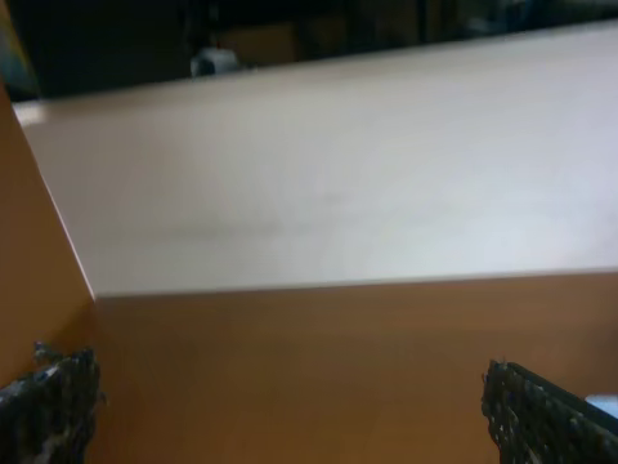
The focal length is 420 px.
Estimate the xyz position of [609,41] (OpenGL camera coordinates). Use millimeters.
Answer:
(424, 268, -594)

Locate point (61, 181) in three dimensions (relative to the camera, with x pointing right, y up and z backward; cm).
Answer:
(-46.0, 9.4, -76.1)

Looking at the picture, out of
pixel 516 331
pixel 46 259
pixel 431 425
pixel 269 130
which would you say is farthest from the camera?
pixel 46 259

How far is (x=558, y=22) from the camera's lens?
0.650 metres

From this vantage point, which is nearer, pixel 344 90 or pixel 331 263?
pixel 344 90

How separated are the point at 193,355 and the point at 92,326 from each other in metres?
0.238

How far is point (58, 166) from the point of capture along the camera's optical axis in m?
0.751

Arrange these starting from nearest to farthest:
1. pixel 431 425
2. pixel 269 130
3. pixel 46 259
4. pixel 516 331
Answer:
pixel 431 425 < pixel 516 331 < pixel 269 130 < pixel 46 259

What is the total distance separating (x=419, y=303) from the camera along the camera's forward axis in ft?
2.336

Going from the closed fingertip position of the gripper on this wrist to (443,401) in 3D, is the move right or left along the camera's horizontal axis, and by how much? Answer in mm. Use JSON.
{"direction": "right", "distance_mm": 169}

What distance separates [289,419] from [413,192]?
1.347 feet

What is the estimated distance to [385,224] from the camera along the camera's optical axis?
0.741 metres

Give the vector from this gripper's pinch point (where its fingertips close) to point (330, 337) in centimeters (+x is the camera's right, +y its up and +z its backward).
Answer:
(3.6, -13.1, -56.1)

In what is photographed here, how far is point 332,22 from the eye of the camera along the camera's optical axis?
0.713 m

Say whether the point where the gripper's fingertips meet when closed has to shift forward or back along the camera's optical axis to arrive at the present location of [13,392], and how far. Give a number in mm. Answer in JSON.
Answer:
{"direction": "back", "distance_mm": 22}

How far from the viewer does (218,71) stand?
0.729m

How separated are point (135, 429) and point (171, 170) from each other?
41.8 centimetres

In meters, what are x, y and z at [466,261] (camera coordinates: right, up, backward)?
(0.282, -0.052, -0.755)

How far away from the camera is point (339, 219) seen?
74.6cm

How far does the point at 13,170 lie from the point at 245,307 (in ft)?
1.509

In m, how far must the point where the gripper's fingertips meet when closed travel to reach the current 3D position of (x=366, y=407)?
0.470

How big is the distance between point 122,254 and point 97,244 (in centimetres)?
5.4

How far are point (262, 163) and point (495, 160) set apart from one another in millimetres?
382

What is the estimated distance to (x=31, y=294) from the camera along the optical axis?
2.305 ft

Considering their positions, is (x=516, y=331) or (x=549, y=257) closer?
(x=516, y=331)

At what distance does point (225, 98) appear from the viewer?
676mm

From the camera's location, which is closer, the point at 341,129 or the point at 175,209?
the point at 341,129
